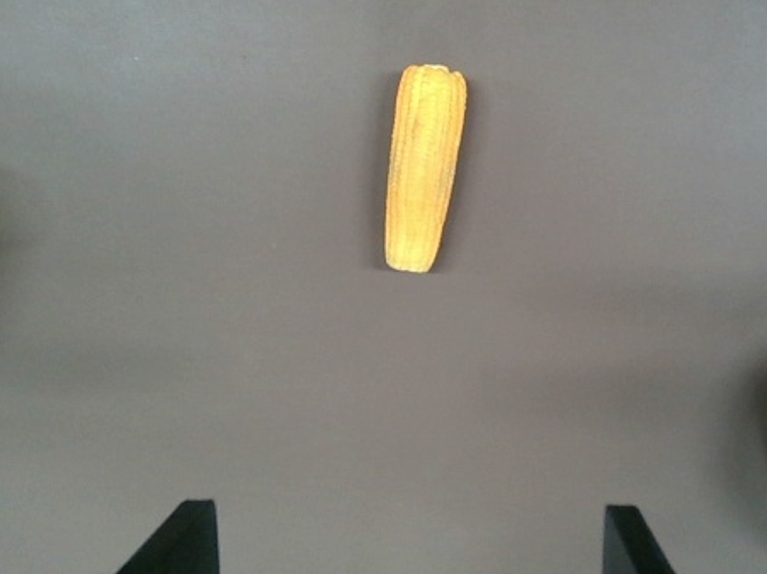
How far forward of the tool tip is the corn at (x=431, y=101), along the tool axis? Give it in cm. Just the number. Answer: 32.5
